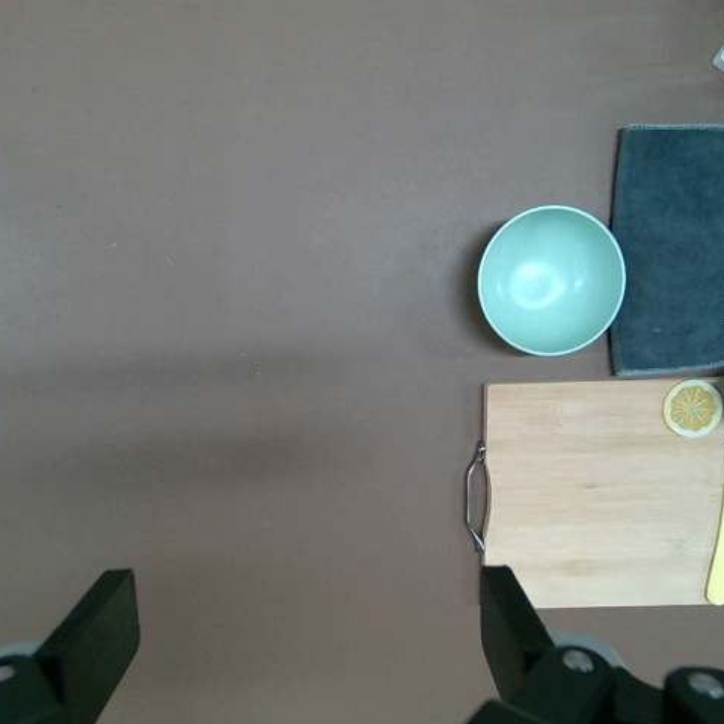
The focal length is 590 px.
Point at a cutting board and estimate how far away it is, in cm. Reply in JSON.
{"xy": [605, 501], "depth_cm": 58.8}
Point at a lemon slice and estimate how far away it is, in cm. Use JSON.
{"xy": [693, 403], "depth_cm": 57.4}
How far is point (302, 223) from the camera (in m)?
0.565
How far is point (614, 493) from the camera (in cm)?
58.7
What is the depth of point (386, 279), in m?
0.572
